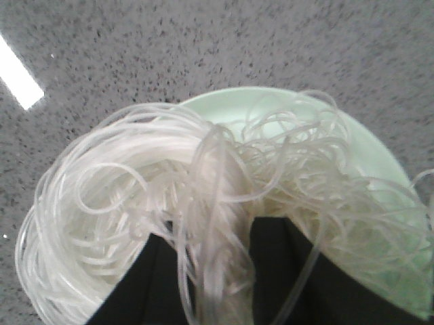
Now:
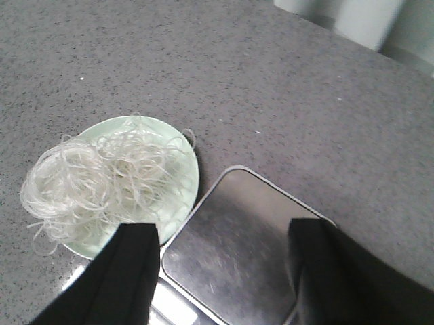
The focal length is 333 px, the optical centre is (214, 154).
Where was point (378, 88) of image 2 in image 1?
out of view
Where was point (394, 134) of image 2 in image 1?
out of view
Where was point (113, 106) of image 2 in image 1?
[238, 59]
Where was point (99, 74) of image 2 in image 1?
out of view
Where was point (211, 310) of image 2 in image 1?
out of view
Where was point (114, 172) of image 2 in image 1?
hidden
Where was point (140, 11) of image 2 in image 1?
out of view
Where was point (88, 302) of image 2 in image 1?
on the gripper
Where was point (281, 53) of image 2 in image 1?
out of view
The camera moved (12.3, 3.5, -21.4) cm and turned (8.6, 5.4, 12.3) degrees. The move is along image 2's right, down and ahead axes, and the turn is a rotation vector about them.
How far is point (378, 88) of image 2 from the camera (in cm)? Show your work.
Match in image 1: out of view, so can't triangulate
Depth ≈ 45.4 cm
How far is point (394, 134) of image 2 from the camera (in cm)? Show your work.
Match in image 1: out of view, so can't triangulate
Depth ≈ 42.5 cm
